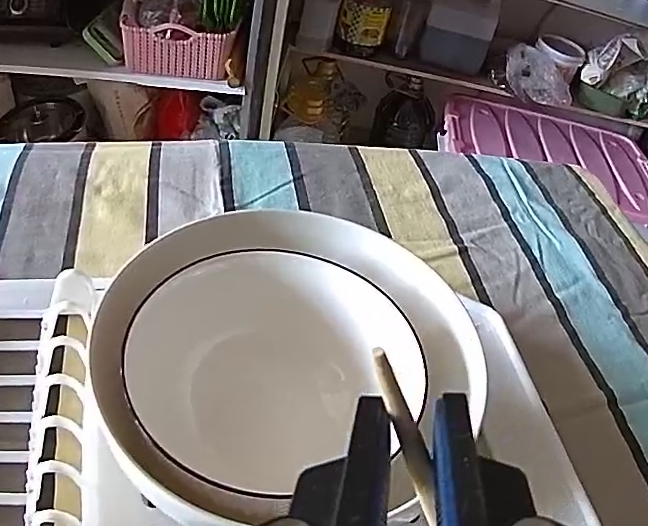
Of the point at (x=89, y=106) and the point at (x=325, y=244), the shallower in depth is the point at (x=325, y=244).
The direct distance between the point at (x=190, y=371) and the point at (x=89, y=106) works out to 50.7 in.
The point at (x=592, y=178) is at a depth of 20.5 in.
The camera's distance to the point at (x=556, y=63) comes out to 52.3 in.
